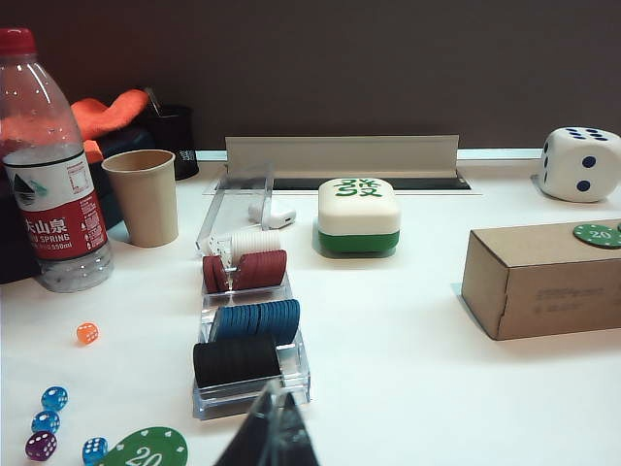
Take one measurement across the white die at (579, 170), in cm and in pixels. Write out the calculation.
Actual size ~ 10.3 cm
Edge pixels: (579, 127), (579, 201)
Size in the image = 201 - 127 = 74 px
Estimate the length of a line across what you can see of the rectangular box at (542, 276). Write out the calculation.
Actual size ~ 8.9 cm
Edge pixels: (539, 226), (547, 334)
Size in the image = sqrt((547 - 539)**2 + (334 - 226)**2) = 108 px
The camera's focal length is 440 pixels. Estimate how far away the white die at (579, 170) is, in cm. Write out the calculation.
Distance from the camera = focal length * actual size / size in the image = 440 * 10.3 / 74 = 61.2 cm
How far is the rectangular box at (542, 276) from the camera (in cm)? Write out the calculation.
Distance from the camera = focal length * actual size / size in the image = 440 * 8.9 / 108 = 36.3 cm
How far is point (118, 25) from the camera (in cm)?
66.1
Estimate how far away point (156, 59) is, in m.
0.68
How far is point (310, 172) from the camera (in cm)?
71.0
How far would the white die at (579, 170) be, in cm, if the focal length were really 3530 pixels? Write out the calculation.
Distance from the camera = focal length * actual size / size in the image = 3530 * 10.3 / 74 = 491.3 cm
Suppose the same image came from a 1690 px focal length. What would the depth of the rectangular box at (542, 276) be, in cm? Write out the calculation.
Distance from the camera = focal length * actual size / size in the image = 1690 * 8.9 / 108 = 139.3 cm
